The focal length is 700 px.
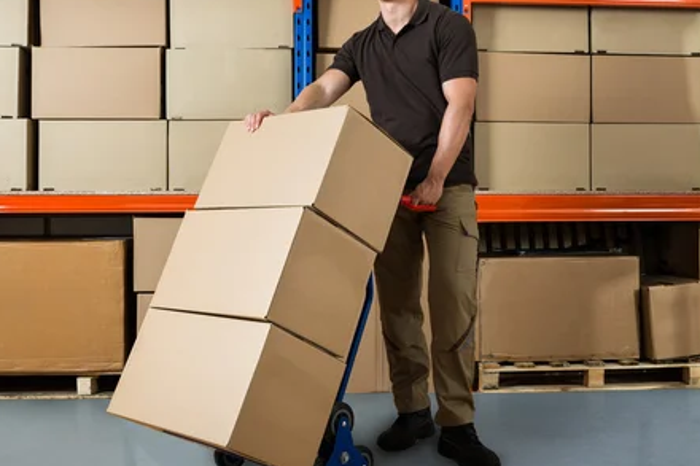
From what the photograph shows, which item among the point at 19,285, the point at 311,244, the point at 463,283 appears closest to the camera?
the point at 311,244

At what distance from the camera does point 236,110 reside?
3.39 metres

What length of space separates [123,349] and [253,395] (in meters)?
1.70

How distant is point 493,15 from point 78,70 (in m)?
2.06

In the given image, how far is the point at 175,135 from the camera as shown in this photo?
3381 mm

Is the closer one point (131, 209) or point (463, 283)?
point (463, 283)

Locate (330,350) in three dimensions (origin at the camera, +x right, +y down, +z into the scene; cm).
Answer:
(-6, 34, 207)

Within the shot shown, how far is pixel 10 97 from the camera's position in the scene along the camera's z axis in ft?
11.0

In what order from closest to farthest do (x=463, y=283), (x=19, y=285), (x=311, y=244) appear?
(x=311, y=244) < (x=463, y=283) < (x=19, y=285)

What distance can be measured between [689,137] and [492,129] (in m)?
1.01

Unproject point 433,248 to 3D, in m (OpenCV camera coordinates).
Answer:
(0.30, 0.06, 2.52)

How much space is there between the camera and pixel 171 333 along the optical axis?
2.14 meters

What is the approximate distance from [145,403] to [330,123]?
99 centimetres

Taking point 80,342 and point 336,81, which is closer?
point 336,81

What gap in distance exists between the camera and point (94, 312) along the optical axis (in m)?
3.34

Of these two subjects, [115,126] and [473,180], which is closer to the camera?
[473,180]

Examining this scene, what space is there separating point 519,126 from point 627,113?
1.86 ft

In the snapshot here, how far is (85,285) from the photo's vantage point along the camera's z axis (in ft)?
11.0

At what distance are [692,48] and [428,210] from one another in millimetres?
2001

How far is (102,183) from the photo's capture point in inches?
133

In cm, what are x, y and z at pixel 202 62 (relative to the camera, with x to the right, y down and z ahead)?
(-71, -82, 338)

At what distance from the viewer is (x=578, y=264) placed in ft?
11.3

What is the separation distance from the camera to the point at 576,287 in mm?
3437
